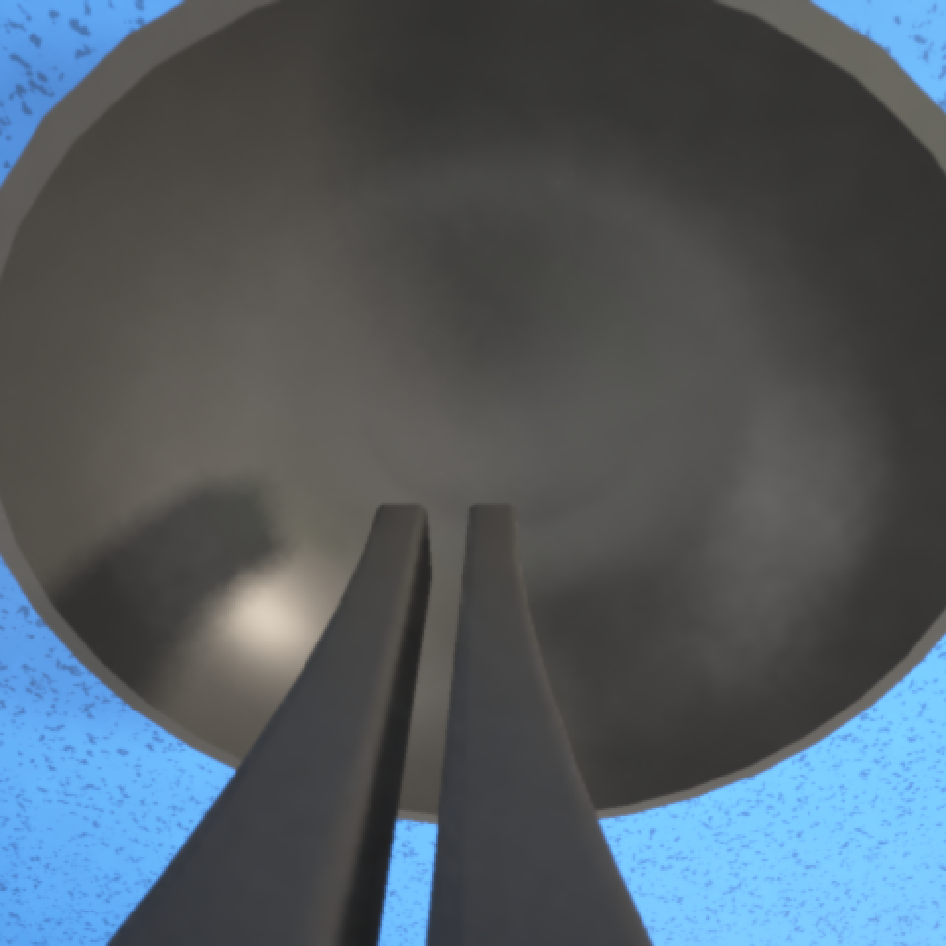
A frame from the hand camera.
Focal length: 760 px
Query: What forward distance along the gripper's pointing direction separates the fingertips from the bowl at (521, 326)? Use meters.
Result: 0.028 meters
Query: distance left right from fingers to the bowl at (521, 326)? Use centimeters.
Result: 1.1 centimeters to the right
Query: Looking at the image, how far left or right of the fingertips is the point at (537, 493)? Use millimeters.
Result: 14 millimeters to the right
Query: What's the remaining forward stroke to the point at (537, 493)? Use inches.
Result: 1.1 inches
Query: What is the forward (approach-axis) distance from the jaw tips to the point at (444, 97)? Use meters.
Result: 0.016 meters
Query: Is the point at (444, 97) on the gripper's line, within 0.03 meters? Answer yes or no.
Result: no
